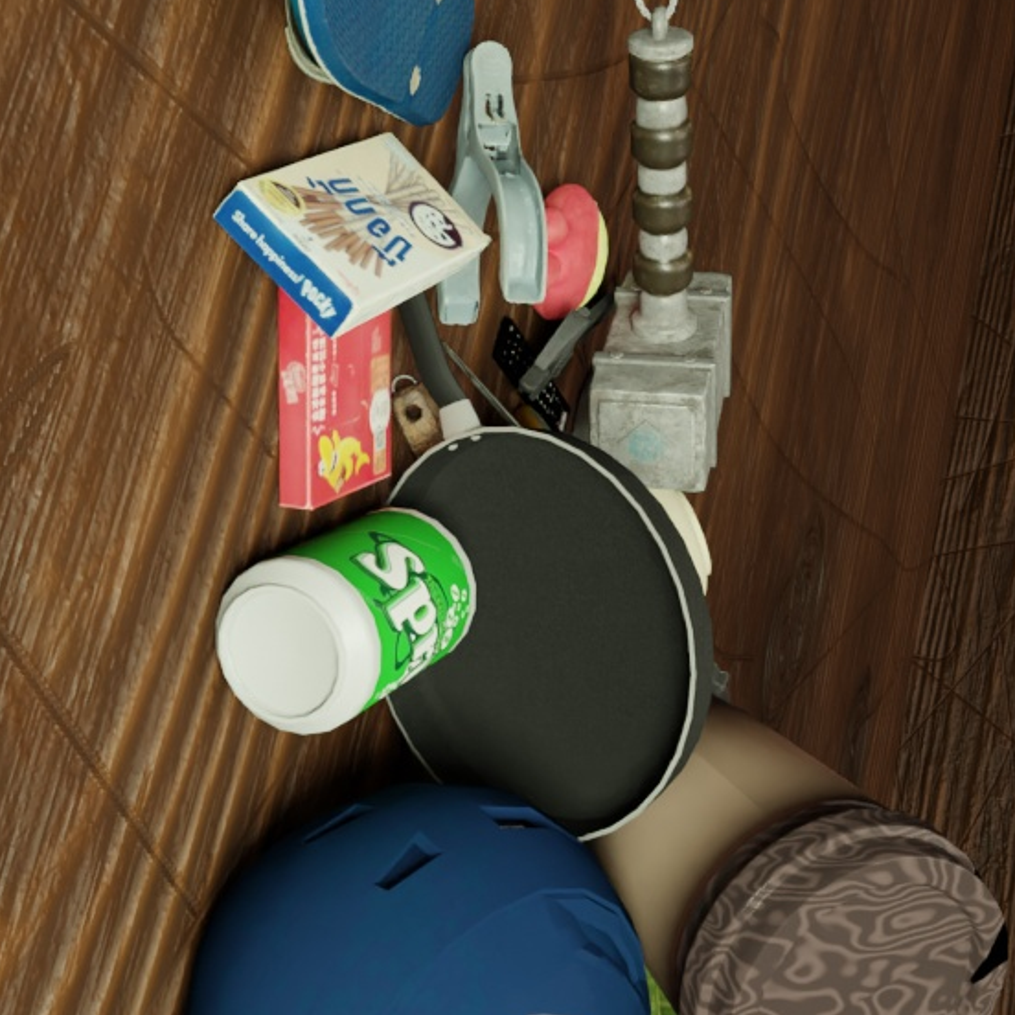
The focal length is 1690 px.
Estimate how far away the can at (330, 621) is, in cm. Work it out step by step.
Opposite edges: (224, 681), (469, 559)
Physical size ≈ 13.9 cm
Size in the image = √((469 − 224)² + (681 − 559)²) = 274 px
Depth = focal length × physical size / size in the image = 1690 × 13.9 / 274 = 85.7 cm
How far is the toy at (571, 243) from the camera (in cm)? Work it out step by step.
Opposite edges: (573, 183), (558, 320)
Physical size ≈ 9.2 cm
Size in the image = √((573 − 558)² + (320 − 183)²) = 138 px
Depth = focal length × physical size / size in the image = 1690 × 9.2 / 138 = 112.7 cm
